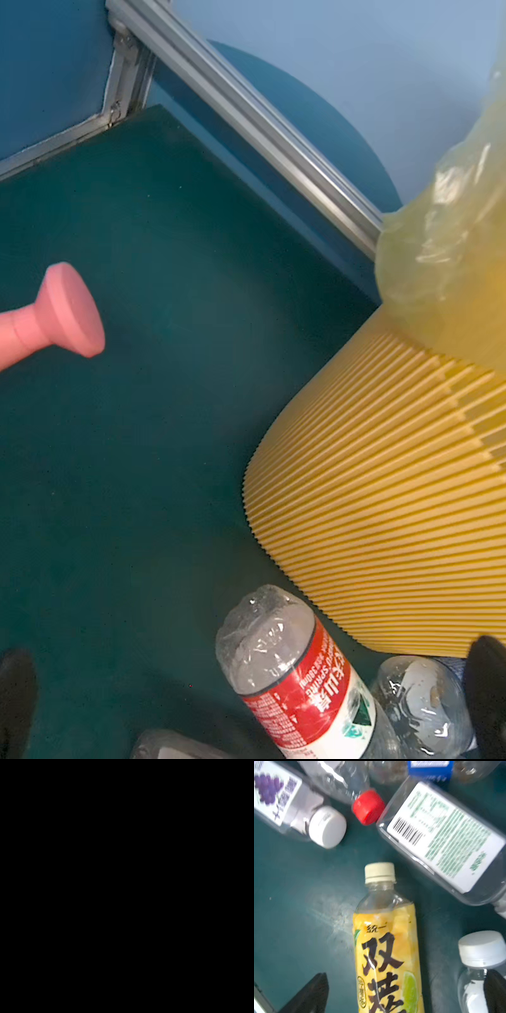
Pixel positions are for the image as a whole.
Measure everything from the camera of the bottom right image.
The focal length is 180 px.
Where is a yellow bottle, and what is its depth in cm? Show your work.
Location: (389, 926)
Opposite edges: (355, 961), (418, 955)
Apparent size = sqrt((418 - 355)**2 + (961 - 955)**2) = 63 px
True size ~ 5.8 cm
Distance from the camera = focal length * true size / apparent size = 180 * 5.8 / 63 = 16.6 cm
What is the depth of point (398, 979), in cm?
15.0
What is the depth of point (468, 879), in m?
0.155
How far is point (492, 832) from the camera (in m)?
0.152
